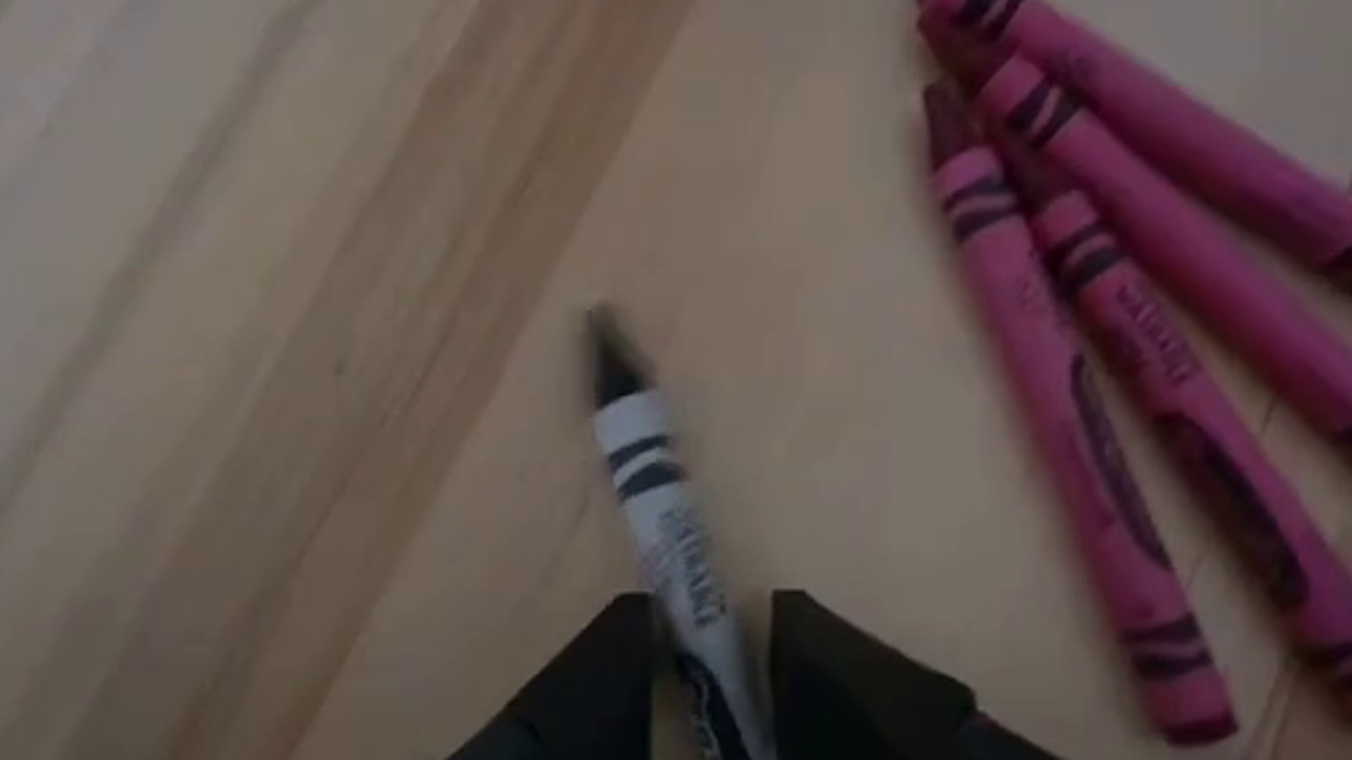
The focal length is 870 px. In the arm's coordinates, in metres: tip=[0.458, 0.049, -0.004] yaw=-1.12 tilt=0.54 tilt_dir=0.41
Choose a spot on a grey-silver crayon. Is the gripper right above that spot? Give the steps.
Grey-silver crayon: at (676, 536)
Where the gripper would land: (721, 630)
Gap right in the picture ≈ -0.007 m
Gap up in the picture ≈ 0.011 m
Picture right, in the arm's axes = (cos(yaw), sin(yaw)) = (cos(-1.12), sin(-1.12)) = (0.436, -0.900)
Picture up, in the arm's axes = (-sin(yaw), cos(yaw)) = (0.900, 0.436)
Move = gap right × picture right + gap up × picture up = -0.007 × (0.436, -0.900) + 0.011 × (0.900, 0.436) = (0.007, 0.011) m
Goal = tip + move = (0.458, 0.049) + (0.007, 0.011) = (0.465, 0.060) m
Distance to move = √(0.007² + 0.011²) = 0.013 m
Lined up (within 0.02 m)? 0.013 < 0.02, so yes
